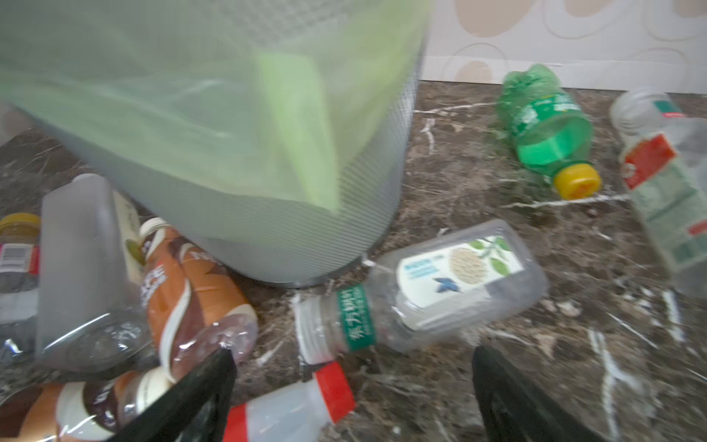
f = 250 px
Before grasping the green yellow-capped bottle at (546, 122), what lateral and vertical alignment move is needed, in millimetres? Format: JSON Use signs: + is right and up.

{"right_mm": 193, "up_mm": 58}

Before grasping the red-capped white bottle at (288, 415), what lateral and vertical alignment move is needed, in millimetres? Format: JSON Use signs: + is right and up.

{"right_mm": -37, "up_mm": -77}

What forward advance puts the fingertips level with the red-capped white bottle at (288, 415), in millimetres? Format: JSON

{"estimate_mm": 21}

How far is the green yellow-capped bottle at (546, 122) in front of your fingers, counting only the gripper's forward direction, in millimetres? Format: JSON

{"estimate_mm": 193}

